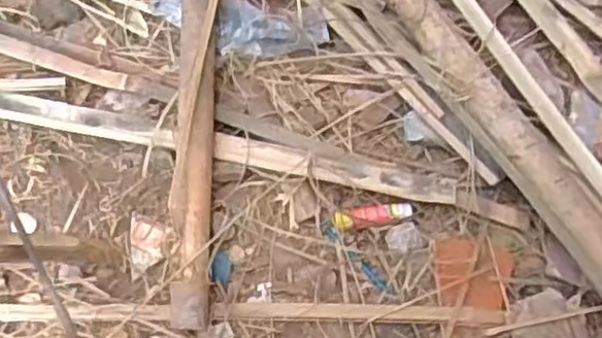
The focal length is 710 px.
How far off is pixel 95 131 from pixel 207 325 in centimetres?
22.1

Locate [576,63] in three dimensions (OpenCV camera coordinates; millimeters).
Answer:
(275, -106, 764)

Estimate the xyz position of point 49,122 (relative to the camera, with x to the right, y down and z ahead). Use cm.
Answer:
(-25.2, -4.7, 69.4)

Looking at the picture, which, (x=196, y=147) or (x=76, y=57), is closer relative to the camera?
(x=196, y=147)

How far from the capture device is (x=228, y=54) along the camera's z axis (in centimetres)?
69.9

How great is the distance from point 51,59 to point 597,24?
0.564m

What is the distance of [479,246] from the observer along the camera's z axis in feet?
2.284

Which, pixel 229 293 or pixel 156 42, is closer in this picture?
pixel 229 293

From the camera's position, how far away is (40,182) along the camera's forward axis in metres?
0.686

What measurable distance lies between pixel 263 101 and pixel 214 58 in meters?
0.069

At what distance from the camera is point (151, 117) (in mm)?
697

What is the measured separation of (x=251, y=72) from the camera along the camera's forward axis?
2.334 ft

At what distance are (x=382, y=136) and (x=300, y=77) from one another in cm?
10.2

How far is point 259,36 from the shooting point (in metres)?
0.721

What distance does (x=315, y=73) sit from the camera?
0.742 meters

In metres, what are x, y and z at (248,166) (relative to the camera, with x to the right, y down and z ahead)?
(-0.051, -0.002, 0.686)

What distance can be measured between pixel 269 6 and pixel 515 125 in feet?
0.911

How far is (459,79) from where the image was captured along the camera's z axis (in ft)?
2.237

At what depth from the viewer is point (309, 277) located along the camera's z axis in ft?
2.222

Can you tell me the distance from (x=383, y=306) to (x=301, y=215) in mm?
115

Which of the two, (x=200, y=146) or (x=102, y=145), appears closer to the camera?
(x=200, y=146)
